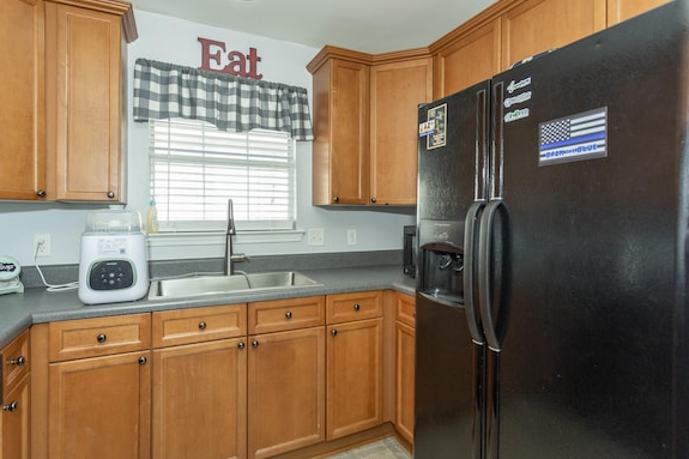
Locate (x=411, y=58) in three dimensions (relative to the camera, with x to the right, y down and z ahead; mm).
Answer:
(412, -1053, 2206)

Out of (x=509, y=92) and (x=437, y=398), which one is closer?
(x=509, y=92)

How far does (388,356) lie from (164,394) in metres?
1.12

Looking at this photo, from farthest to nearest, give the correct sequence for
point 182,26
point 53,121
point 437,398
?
point 182,26, point 53,121, point 437,398

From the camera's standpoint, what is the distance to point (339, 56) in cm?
219

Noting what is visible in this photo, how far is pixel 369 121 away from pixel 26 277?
2026 millimetres

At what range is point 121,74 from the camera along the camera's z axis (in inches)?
67.7

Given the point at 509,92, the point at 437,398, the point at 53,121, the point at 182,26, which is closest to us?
the point at 509,92

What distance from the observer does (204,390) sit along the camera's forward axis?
1.64 m

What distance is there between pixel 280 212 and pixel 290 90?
80 cm

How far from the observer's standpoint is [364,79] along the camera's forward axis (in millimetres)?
2273

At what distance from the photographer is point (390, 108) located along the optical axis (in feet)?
7.48

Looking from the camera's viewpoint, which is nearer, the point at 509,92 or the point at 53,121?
the point at 509,92

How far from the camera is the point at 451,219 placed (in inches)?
49.4

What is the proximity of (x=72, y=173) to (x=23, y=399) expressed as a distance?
0.92 metres

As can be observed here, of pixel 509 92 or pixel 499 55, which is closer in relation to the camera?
pixel 509 92

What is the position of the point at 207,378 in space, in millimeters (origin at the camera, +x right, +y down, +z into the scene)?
(-612, 664, 1642)

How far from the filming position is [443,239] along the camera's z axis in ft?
4.21

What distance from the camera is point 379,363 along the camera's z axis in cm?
203

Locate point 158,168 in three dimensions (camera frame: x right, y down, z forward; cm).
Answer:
(-107, -35, 208)

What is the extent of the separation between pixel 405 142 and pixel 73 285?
197cm

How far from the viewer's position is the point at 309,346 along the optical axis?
1859 millimetres

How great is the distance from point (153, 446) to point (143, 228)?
3.57ft
